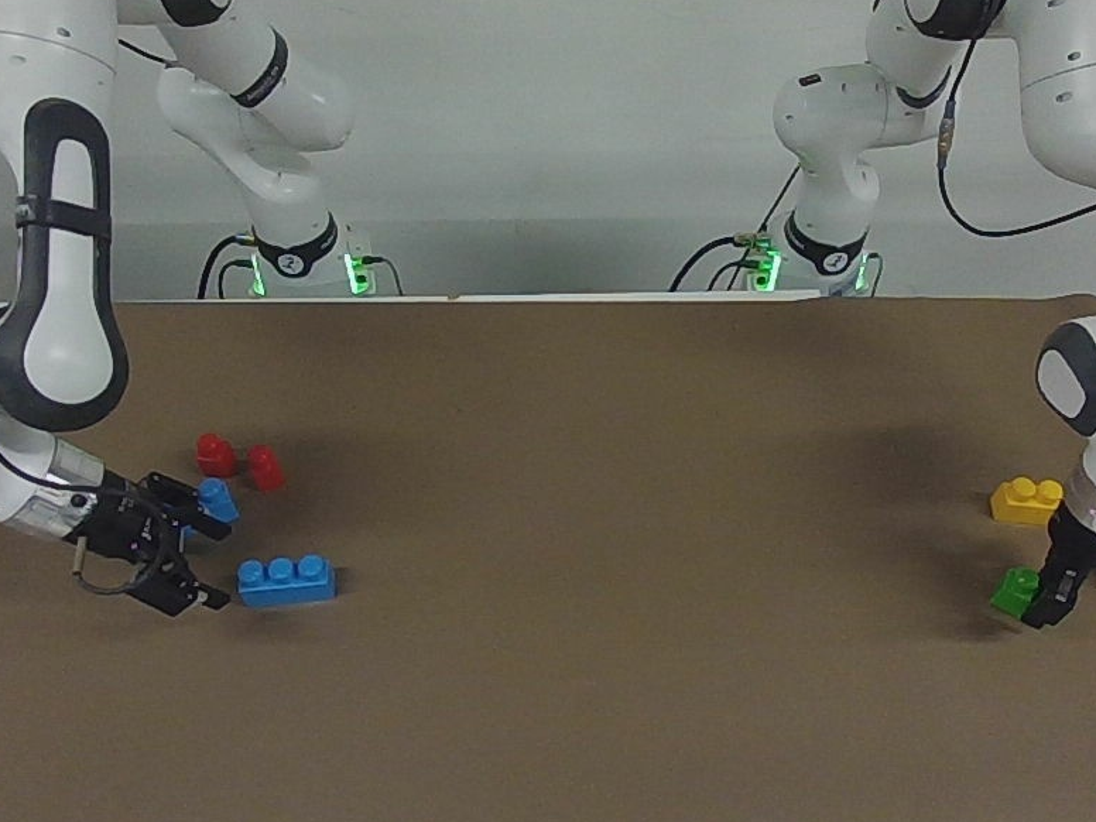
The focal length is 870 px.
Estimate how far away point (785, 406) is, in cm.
113.8
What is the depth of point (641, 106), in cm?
169.5
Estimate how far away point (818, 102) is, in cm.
110.6
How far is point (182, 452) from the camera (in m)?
1.071
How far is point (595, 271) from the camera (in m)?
2.041
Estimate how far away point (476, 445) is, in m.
1.091
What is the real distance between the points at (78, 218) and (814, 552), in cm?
80.6
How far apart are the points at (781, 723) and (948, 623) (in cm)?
22.7
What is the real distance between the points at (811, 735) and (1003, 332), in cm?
67.0
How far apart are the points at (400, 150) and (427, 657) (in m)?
1.191
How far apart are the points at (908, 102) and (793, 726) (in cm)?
78.3
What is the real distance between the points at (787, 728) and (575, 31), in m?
1.268
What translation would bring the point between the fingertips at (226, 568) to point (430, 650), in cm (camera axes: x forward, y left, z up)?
1.6, -21.2, -9.0
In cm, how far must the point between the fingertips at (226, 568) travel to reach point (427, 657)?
23.2
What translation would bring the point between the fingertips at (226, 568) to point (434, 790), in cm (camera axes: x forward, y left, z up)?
-6.9, -23.0, -20.9
